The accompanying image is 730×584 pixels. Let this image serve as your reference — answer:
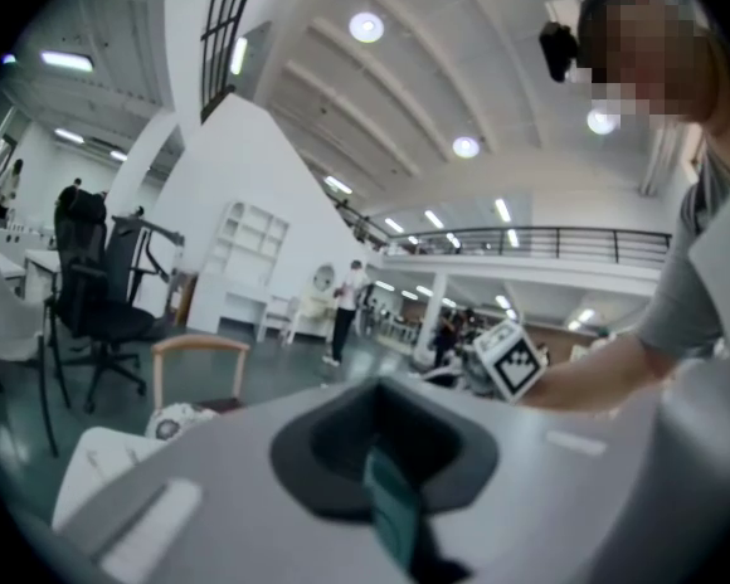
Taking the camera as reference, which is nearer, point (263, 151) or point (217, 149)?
point (217, 149)

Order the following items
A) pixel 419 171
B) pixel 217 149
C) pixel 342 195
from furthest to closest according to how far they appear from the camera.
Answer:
pixel 342 195 → pixel 419 171 → pixel 217 149

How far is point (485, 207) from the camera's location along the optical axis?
17.950 feet

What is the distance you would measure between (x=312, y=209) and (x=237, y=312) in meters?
2.152

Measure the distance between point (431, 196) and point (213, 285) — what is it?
5.997 metres

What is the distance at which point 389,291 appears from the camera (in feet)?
27.478

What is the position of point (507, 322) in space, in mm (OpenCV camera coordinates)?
(199, 45, 225)

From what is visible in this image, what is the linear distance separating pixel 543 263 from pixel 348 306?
376.0cm

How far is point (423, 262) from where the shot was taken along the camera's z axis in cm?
506.9

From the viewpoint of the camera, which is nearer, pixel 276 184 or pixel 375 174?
pixel 276 184

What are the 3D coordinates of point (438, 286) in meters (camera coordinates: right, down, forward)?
(1.832, -0.134, 4.517)

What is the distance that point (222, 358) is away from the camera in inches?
65.05

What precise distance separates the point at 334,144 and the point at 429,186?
11.573ft

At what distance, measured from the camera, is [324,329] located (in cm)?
367.7

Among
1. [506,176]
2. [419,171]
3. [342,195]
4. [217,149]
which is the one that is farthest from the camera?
[342,195]

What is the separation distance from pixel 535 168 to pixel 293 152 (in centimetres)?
543.9

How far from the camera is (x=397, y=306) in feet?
28.916

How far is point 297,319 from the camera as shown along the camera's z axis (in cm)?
284.7

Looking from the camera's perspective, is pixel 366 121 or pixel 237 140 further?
pixel 366 121

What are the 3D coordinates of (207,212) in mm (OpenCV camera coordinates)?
(-2255, -1103, 2139)

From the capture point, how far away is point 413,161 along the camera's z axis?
5594mm

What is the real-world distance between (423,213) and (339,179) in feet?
12.383

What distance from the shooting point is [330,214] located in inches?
134.09
